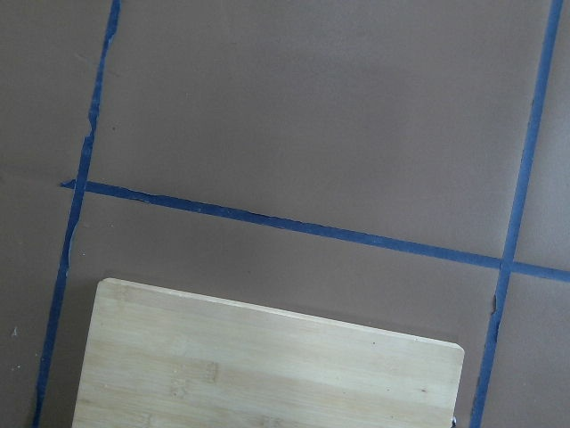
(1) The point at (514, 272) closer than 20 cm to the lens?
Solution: No
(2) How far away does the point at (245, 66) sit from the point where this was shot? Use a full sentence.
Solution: The point at (245, 66) lies at roughly 38.6 cm from the camera.
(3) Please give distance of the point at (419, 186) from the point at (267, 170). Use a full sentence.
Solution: Measured in 3D, the distance from the point at (419, 186) to the point at (267, 170) is 14.2 cm.
